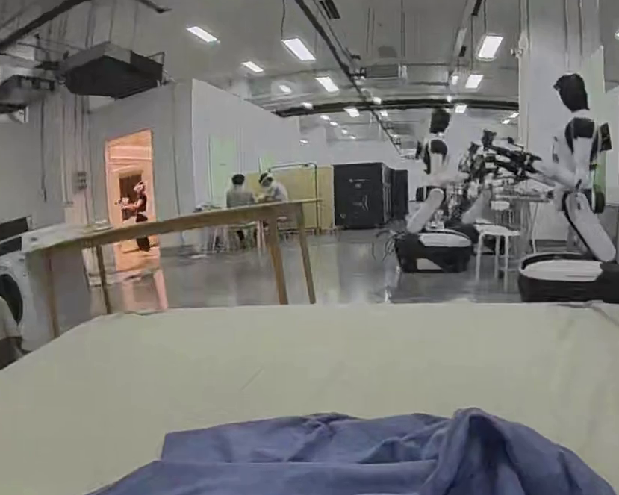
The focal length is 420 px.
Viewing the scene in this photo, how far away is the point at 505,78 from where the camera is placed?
7.320 m

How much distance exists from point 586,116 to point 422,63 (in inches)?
262.14

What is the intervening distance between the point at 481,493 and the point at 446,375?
0.346 meters

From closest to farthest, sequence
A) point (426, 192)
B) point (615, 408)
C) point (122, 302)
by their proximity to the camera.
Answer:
1. point (615, 408)
2. point (426, 192)
3. point (122, 302)

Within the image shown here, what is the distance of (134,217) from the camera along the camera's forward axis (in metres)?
7.651

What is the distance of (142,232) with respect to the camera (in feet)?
7.020

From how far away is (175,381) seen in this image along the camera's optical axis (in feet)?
2.409

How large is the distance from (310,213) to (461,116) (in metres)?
3.341

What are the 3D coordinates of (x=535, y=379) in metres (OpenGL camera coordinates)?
(0.337, -0.192, -0.548)

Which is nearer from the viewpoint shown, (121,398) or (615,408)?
(615,408)

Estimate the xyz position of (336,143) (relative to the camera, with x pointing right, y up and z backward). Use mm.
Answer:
(431, 2006, -8244)

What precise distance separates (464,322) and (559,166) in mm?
1708

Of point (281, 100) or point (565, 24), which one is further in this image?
point (281, 100)

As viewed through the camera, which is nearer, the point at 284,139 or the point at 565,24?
the point at 565,24

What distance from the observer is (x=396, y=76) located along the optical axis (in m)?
8.177

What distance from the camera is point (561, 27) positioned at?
4.852 meters

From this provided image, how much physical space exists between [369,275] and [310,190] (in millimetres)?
4143

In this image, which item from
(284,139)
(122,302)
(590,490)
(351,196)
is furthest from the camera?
(284,139)

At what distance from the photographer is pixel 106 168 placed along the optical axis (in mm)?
7488

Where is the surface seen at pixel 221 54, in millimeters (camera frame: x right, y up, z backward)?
(-1958, 3865, -8204)

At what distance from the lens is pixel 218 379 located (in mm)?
712

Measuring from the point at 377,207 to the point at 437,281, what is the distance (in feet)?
14.504

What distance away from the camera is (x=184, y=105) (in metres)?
7.045
